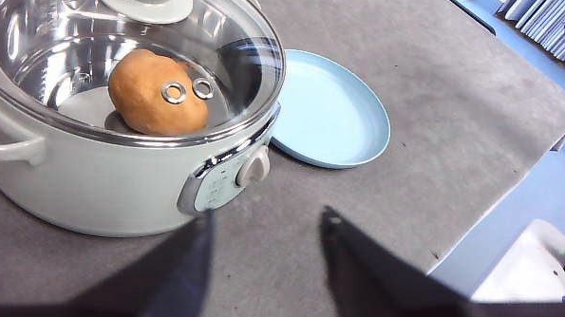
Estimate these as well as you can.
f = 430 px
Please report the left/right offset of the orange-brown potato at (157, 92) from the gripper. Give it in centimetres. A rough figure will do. Looks like 9 centimetres left.
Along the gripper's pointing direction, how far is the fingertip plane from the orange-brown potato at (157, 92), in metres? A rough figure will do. Roughly 0.22 metres ahead of the tips.
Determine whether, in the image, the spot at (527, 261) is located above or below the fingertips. In the image, the spot at (527, 261) is below the fingertips.
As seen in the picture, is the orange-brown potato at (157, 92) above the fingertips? Yes.
